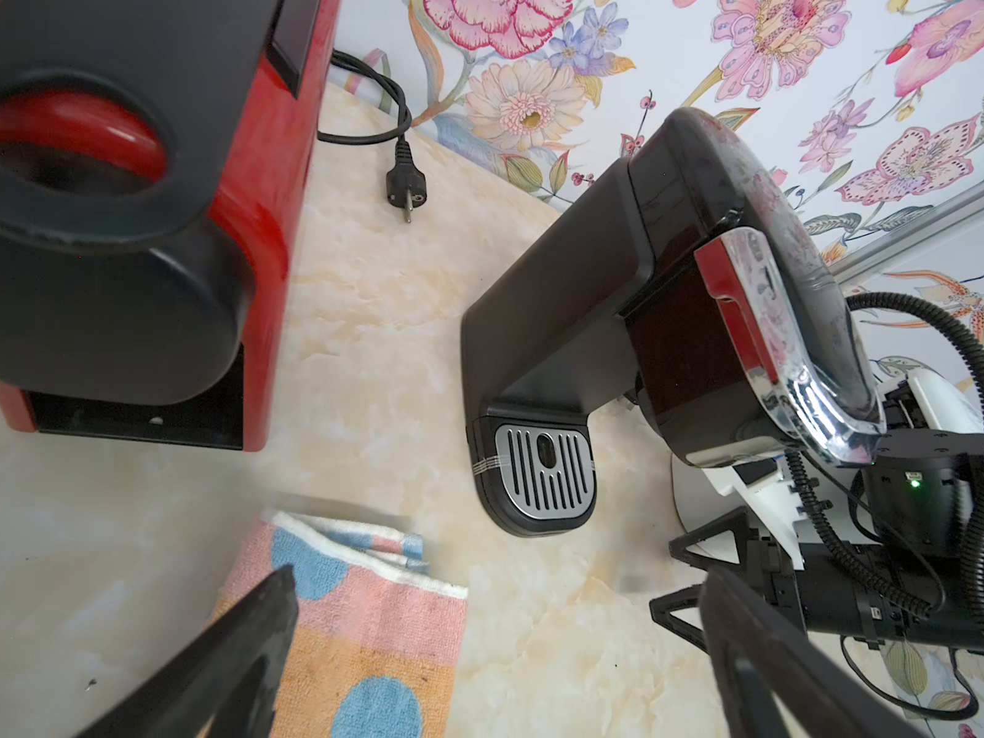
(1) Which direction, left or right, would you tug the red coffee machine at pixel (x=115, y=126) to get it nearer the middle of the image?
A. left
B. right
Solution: B. right
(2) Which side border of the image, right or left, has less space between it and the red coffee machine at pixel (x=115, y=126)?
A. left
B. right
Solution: A. left
